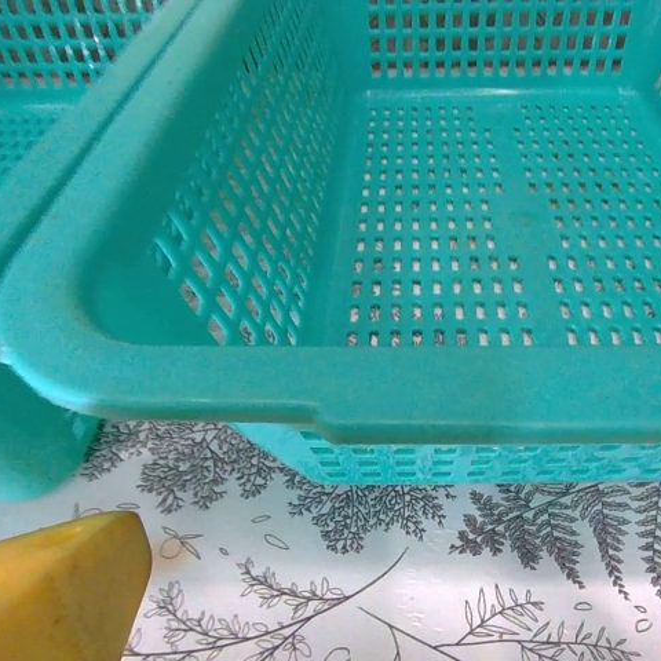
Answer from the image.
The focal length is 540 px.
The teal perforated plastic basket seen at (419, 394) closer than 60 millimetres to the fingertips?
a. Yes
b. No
a
